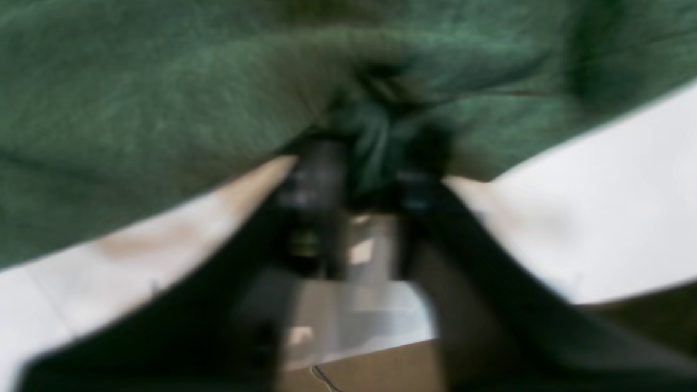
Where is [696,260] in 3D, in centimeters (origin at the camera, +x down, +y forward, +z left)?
(2.9, 13.9, -15.6)

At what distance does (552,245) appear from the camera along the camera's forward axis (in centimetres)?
13.0

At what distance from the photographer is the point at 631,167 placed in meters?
0.118

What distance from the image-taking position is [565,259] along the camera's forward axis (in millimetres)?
133

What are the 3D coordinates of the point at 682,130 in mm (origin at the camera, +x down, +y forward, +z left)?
(-24, 114, -123)

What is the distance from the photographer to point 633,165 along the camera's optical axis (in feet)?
0.387

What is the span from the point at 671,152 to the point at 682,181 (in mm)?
16

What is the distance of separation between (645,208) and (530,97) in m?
0.086

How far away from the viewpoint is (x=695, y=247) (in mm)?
136

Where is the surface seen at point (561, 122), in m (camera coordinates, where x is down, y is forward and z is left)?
(-0.021, 0.089, -0.060)

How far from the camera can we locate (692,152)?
4.63 inches

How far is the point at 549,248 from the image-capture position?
0.426 feet

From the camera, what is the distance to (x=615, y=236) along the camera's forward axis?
0.429 feet

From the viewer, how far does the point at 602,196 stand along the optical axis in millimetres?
123
